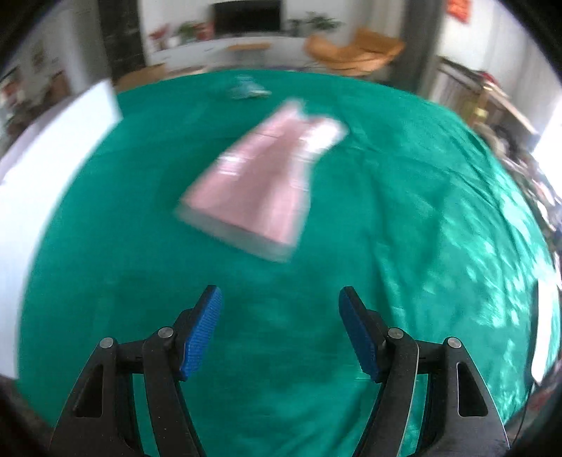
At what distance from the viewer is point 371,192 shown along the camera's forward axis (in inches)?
8.17

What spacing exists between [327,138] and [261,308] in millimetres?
200

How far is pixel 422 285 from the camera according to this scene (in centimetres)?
15.2

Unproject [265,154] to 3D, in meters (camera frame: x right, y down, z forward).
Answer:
(-0.013, -0.079, 0.208)

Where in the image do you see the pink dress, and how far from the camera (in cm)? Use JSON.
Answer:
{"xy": [260, 183], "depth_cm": 19.1}

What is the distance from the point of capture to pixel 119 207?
0.19 m

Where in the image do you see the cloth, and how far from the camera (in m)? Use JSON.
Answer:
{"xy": [386, 246], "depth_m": 0.172}

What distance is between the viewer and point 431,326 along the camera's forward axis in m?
0.13

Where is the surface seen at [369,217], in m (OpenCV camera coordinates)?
(0.085, -0.015, 0.190)

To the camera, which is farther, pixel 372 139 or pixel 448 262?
pixel 372 139

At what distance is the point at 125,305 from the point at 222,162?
15.8cm

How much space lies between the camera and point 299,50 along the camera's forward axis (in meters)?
1.86

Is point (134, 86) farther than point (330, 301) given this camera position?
Yes

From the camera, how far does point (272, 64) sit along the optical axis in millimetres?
2018

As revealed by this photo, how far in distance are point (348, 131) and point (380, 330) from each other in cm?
27.6

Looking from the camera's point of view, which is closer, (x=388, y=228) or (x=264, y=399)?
(x=264, y=399)

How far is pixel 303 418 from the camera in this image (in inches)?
3.95

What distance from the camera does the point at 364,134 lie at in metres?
0.27

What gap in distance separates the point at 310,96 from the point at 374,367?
410 mm
